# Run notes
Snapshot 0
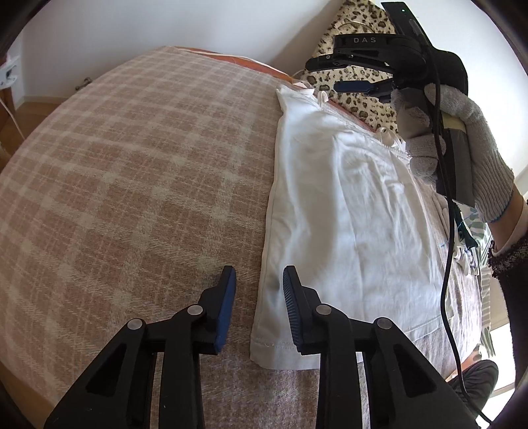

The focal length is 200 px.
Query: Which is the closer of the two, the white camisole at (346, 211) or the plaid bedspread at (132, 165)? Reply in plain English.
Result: For the white camisole at (346, 211) versus the plaid bedspread at (132, 165), closer to the camera is the plaid bedspread.
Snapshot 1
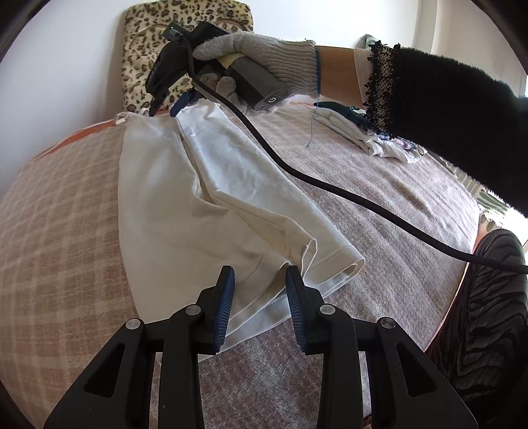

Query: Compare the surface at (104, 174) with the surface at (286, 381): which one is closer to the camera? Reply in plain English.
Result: In this photo, of the surface at (104, 174) and the surface at (286, 381), the one closer to the camera is the surface at (286, 381).
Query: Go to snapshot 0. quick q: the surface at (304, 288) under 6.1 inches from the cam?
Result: yes
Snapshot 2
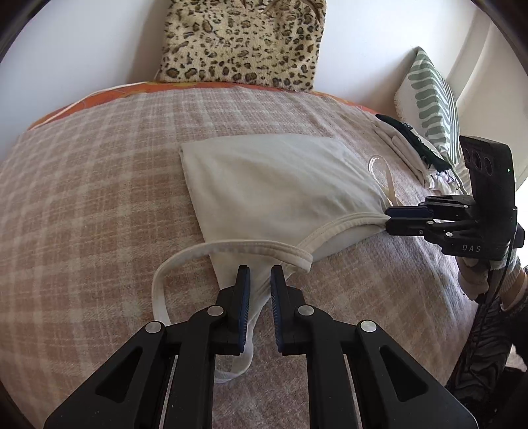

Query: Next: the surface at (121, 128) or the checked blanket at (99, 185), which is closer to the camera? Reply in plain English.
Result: Looking at the surface at (121, 128) and the checked blanket at (99, 185), the camera sits closer to the checked blanket at (99, 185).
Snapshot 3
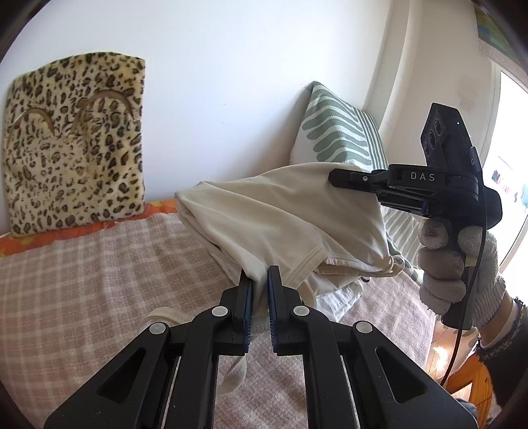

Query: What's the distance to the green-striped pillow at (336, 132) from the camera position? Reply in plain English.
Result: The scene depth at the green-striped pillow at (336, 132) is 22.6 inches.
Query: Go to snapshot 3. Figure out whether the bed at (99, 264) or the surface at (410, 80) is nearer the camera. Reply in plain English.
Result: Of the surface at (410, 80) and the bed at (99, 264), the shallower in depth is the bed at (99, 264).
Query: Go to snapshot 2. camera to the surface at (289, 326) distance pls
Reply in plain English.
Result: Along the camera's viewing axis, the surface at (289, 326) is 2.8 inches out.
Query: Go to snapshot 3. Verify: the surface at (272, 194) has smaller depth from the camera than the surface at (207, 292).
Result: yes
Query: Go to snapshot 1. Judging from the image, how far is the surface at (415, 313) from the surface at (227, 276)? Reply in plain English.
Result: The distance of the surface at (415, 313) from the surface at (227, 276) is about 6.5 inches.
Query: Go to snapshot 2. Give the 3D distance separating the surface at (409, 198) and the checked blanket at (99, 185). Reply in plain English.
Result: From the surface at (409, 198) to the checked blanket at (99, 185) it is 15.2 inches.
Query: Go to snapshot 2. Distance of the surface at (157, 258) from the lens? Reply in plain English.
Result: In camera coordinates, the surface at (157, 258) has a depth of 4.7 inches.
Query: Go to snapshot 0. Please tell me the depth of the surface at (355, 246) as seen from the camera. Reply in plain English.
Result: The surface at (355, 246) has a depth from the camera of 6.6 inches.
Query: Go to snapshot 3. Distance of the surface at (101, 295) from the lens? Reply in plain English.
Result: The estimated depth of the surface at (101, 295) from the camera is 7.8 inches.
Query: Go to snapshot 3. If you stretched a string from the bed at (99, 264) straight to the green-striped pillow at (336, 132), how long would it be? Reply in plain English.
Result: From the bed at (99, 264) to the green-striped pillow at (336, 132) it is 26.9 inches.
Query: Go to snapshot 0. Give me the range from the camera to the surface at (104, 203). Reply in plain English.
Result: The depth of the surface at (104, 203) is 4.3 inches.
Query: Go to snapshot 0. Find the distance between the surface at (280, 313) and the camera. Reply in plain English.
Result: The estimated depth of the surface at (280, 313) from the camera is 4.4 inches.
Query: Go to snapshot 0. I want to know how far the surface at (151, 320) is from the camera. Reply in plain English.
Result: The surface at (151, 320) lies at roughly 3.4 inches from the camera.
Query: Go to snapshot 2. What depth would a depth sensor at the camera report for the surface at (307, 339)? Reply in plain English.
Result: The surface at (307, 339) has a depth from the camera of 2.5 inches.
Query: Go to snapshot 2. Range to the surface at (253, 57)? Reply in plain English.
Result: The surface at (253, 57) is at a depth of 12.6 inches.
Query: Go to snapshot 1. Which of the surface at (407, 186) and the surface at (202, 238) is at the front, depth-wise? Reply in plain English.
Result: Checking the surface at (407, 186) against the surface at (202, 238), the one with less depth is the surface at (202, 238).
